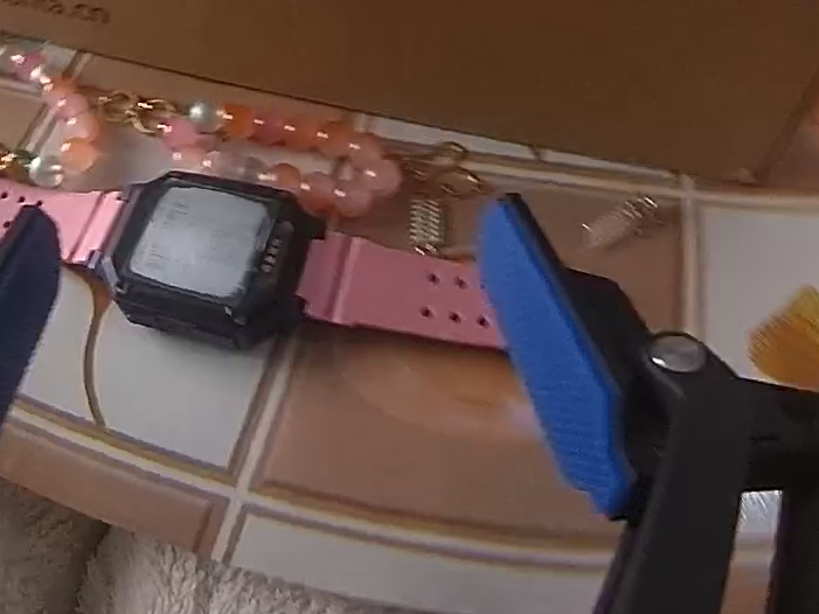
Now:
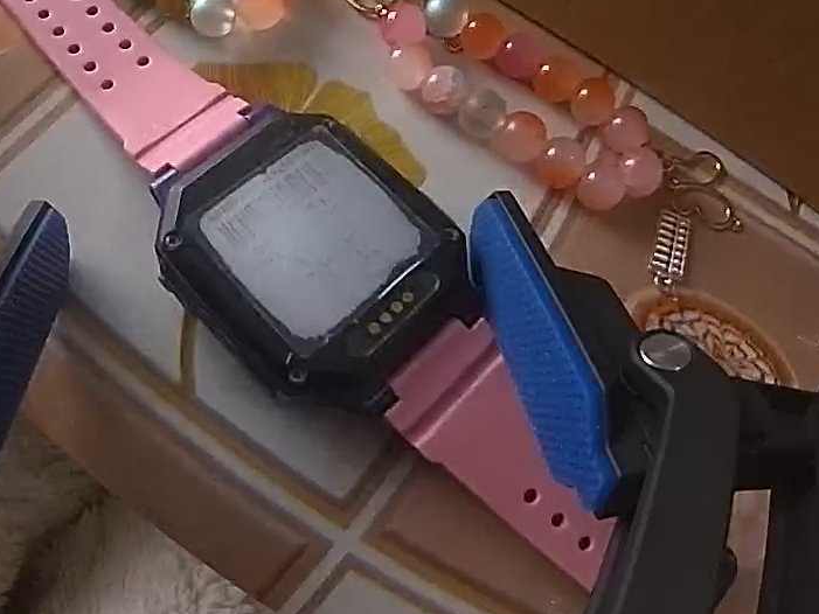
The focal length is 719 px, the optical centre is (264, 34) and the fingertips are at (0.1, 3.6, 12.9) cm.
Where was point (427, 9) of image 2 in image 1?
[192, 117]
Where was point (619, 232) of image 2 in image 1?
[380, 226]
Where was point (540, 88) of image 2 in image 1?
[292, 143]
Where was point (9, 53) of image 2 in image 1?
out of view
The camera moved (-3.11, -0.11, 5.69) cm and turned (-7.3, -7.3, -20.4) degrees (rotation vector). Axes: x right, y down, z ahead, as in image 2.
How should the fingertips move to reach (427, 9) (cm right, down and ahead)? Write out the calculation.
Match in image 1: (192, 117)
Lens distortion: small
With the camera's turn undone = (192, 117) rotated by (7.3, 7.3, 20.4) degrees = (274, 13)
Parallax in x = 274 - 427 = -153 px
Pixels from centre = 274 - 264 = 10 px
Depth = (focal length * move right - pixels from centre * move ahead) / parallax = (719 * (-3.11) - 10 * 5.69) / (-153) = (-2236.09 - 56.9) / (-153) = -2292.99 / (-153) = 15.0 cm
Right of the camera = (x - centre x) * depth / focal length = (427 - 264) * 15.0 / 719 = 3.4 cm
Down from the camera = (y - centre y) * depth / focal length = (9 - 34) * 15.0 / 719 = -0.5 cm
Offset = (right, down, depth) - fingertips = (3.4, -0.5, 15.0) - (0.1, 3.6, 12.9) = (3.3, -4.1, 2.1) cm
Would closing now pinch that exact spot? no
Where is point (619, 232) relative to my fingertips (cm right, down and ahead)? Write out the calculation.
Match in image 1: (380, 226)
Lens distortion: too large to triangulate
Depth: about 11.7 cm
Right of the camera: about 6.5 cm
Down from the camera: about 3.7 cm
Offset = (right, down, depth) - fingertips = (6.5, 3.7, 11.7) - (0.1, 3.6, 12.9) = (6.4, 0.1, -1.2) cm
Would closing now pinch that exact spot? no
